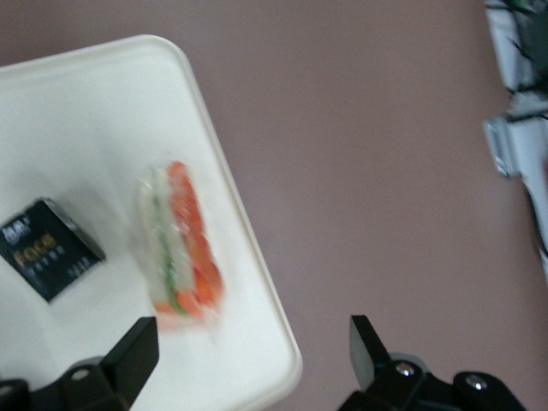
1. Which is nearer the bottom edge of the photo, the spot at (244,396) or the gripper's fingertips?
the spot at (244,396)
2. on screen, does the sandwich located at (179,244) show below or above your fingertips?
above
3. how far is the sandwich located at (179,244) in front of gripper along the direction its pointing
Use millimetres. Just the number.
134
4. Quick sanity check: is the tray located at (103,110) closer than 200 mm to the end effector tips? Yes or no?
no
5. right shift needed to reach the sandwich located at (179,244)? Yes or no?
no
